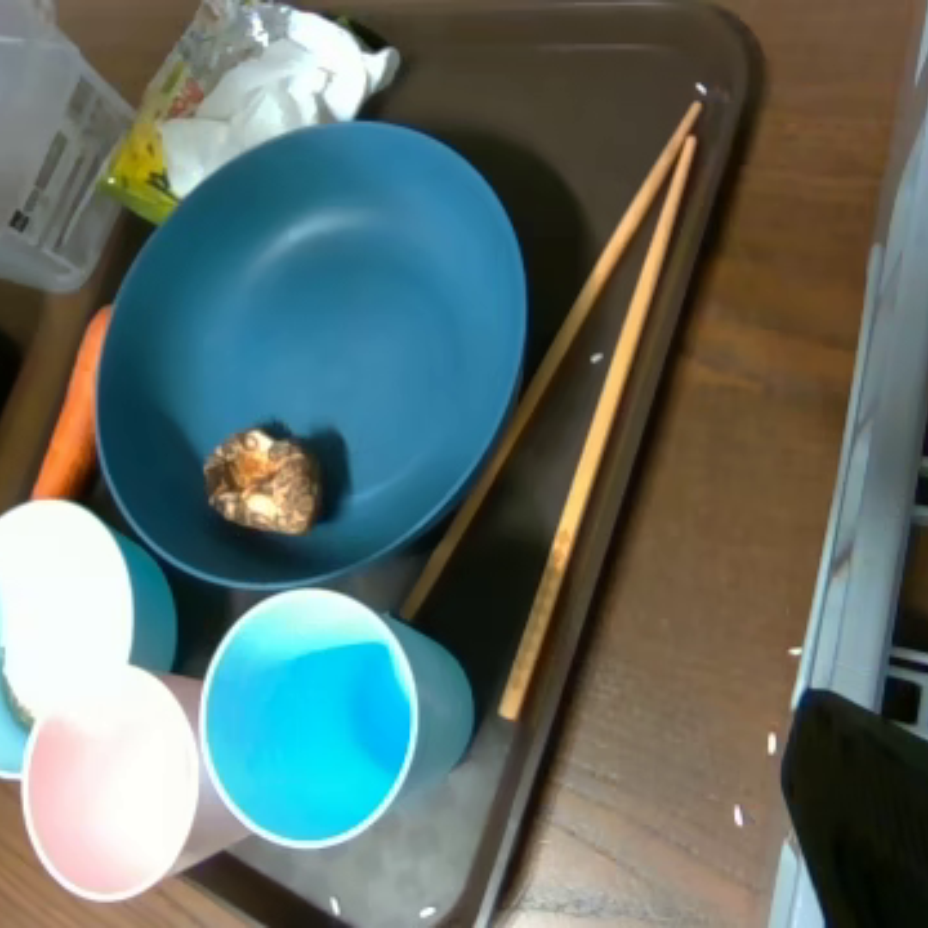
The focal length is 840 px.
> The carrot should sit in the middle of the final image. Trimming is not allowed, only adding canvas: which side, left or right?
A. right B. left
B
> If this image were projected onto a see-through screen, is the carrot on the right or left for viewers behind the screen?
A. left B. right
B
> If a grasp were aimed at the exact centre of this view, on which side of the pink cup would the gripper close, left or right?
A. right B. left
A
